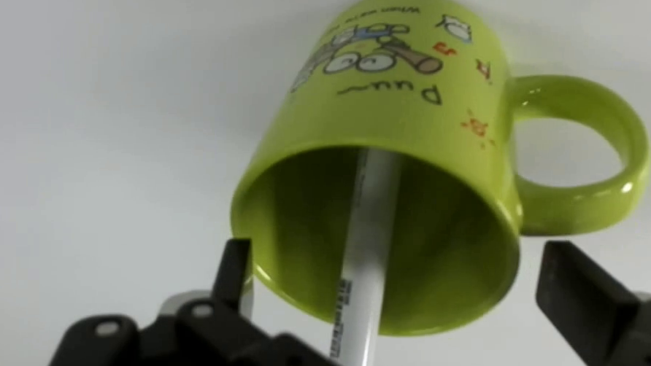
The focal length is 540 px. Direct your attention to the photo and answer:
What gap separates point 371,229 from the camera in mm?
177

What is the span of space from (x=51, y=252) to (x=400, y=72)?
326 millimetres

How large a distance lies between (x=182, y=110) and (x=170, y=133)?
1.9 centimetres

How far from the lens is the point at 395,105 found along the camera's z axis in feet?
0.482

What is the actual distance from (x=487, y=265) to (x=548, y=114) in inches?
2.77

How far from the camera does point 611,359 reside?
95 millimetres

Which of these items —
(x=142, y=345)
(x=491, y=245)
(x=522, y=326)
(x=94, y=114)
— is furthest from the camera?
(x=522, y=326)

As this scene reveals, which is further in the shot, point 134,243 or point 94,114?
point 134,243

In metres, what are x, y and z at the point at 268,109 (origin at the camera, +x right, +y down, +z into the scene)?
(-0.027, -0.035, 0.253)

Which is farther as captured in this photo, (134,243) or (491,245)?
(134,243)

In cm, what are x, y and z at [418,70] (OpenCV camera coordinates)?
(2.7, -3.3, 16.0)

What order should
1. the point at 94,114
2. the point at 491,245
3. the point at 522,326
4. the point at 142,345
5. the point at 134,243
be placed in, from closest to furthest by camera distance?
the point at 142,345
the point at 491,245
the point at 94,114
the point at 522,326
the point at 134,243

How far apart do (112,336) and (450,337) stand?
0.272 m

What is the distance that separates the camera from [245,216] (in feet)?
0.536

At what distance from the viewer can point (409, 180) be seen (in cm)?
20.3

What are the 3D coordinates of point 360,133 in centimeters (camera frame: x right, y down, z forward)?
(0.9, -1.3, 13.8)

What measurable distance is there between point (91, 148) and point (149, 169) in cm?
3.5

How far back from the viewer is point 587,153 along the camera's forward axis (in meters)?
0.230

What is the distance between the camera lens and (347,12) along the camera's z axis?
204 millimetres

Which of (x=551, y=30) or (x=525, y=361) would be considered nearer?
(x=551, y=30)

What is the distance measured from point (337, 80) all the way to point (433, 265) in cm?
7.3

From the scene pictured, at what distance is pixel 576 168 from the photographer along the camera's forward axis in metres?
0.236

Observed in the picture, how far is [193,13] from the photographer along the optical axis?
0.227 metres
